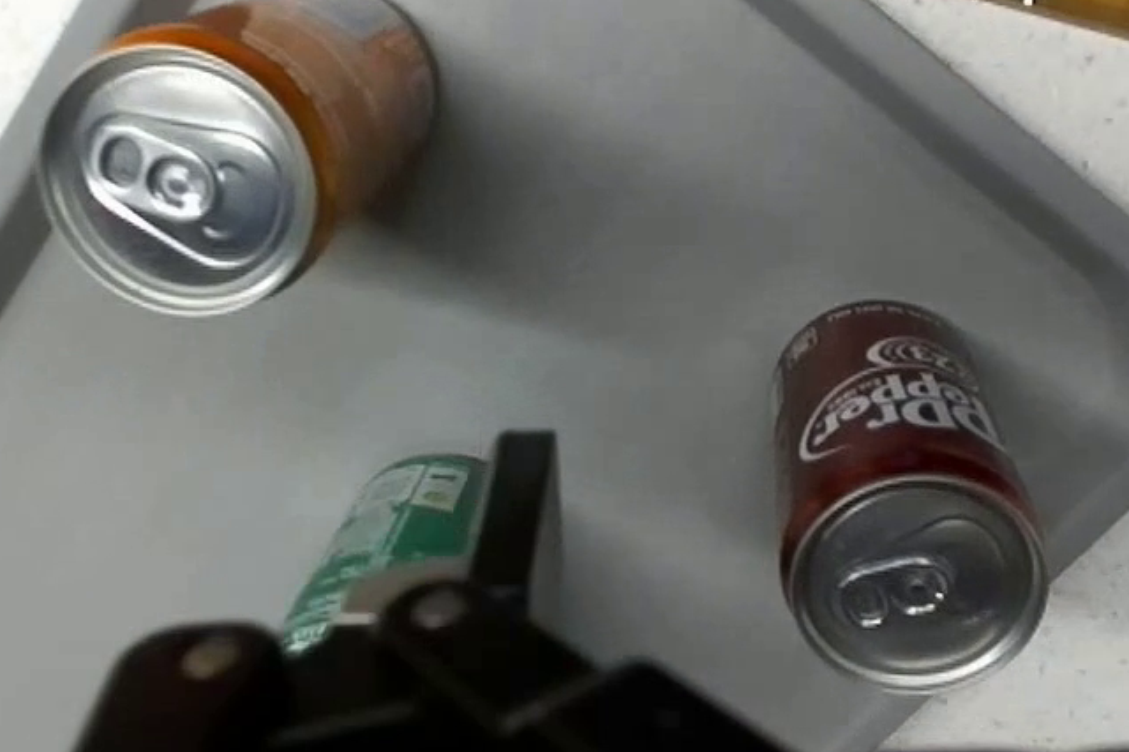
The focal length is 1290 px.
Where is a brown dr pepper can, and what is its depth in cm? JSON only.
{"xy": [889, 415], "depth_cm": 28.5}
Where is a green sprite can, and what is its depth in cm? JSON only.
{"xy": [396, 528], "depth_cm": 33.6}
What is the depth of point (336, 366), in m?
0.375
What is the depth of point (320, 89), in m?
0.258
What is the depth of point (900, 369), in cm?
30.9
